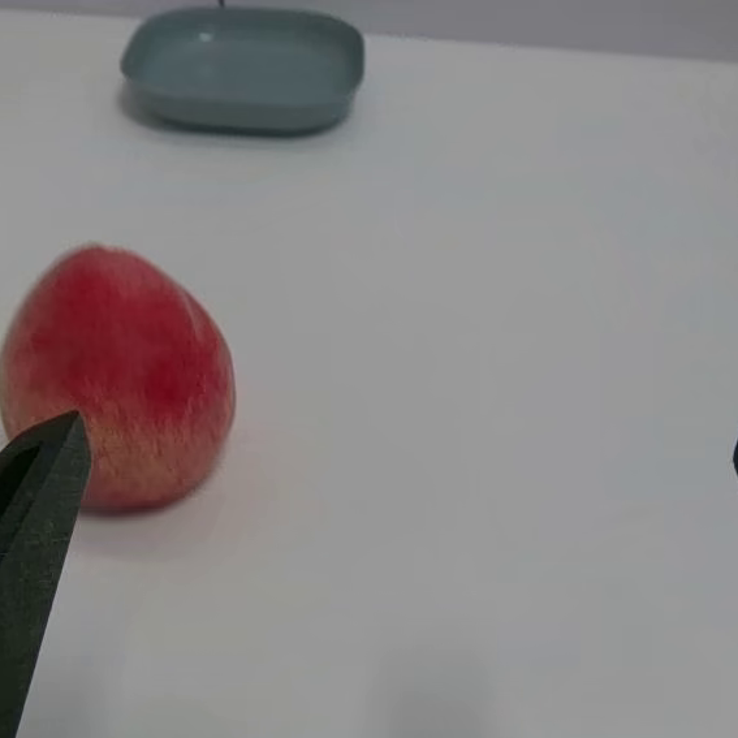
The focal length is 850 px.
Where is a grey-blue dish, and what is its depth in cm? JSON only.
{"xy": [241, 69], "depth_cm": 50.8}
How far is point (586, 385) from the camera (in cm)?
33.1
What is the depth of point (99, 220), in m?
0.40
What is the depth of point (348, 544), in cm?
27.1
